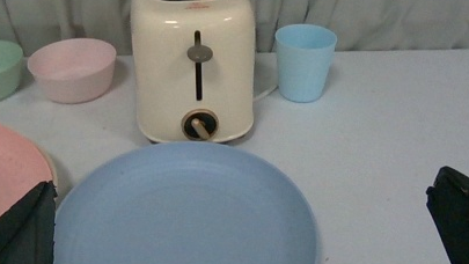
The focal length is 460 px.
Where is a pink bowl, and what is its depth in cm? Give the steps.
Location: (85, 81)
Endpoints: (30, 70), (112, 70)
Size in pixels = 112 − 30 = 82 px
Actual size ≈ 11.3 cm
Depth = focal length × actual size / size in pixels = 460 × 11.3 / 82 = 63.4 cm
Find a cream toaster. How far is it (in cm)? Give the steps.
Location: (192, 43)
Endpoints: (133, 49), (254, 49)
Size in pixels = 254 − 133 = 121 px
Actual size ≈ 12.6 cm
Depth = focal length × actual size / size in pixels = 460 × 12.6 / 121 = 47.9 cm
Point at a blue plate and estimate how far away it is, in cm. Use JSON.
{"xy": [188, 240], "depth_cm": 41.3}
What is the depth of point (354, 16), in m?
0.693
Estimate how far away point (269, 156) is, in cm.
52.1
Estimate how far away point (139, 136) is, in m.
0.558
